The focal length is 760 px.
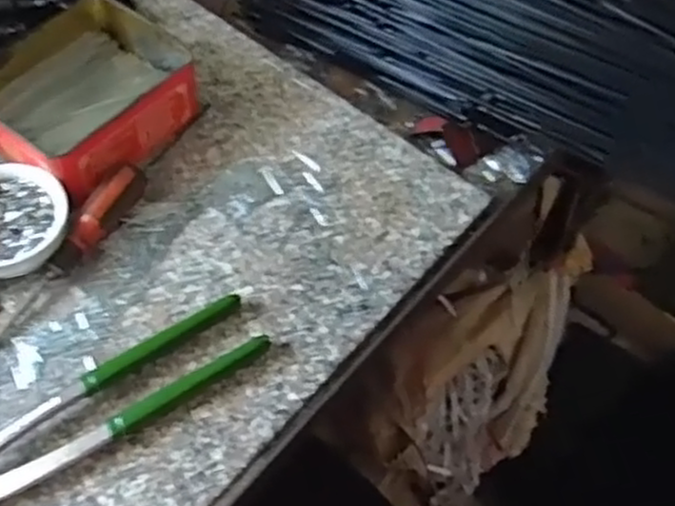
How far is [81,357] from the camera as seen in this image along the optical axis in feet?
1.374

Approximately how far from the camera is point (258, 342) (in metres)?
0.423

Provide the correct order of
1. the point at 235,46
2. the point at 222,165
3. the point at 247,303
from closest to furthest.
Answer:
the point at 247,303 < the point at 222,165 < the point at 235,46

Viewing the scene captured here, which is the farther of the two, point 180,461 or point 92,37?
point 92,37

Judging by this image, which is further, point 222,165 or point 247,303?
point 222,165

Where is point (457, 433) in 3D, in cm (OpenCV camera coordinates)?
(15.1, 22.8, 96.7)

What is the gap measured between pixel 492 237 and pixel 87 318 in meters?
0.633

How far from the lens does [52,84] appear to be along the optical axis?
0.515 m

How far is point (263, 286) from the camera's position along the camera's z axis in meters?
0.455

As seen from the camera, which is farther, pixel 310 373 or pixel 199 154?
pixel 199 154

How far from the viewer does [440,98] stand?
1.759ft

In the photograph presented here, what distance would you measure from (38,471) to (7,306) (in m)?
0.110

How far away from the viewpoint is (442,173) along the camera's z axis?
1.685ft

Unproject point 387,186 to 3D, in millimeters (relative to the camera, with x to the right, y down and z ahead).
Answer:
(33, -44, 503)

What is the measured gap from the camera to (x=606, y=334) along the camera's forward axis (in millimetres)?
1362

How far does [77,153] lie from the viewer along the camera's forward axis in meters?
0.453

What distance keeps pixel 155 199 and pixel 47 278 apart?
8.4 centimetres

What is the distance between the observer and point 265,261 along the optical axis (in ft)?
1.525

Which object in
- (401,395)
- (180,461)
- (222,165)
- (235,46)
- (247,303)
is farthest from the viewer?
(401,395)

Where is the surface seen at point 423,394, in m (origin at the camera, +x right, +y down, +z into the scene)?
(0.105, 0.173, 0.937)

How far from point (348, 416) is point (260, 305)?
0.643 meters

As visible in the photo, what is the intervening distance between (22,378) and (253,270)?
144mm

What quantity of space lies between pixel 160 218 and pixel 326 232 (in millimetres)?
105
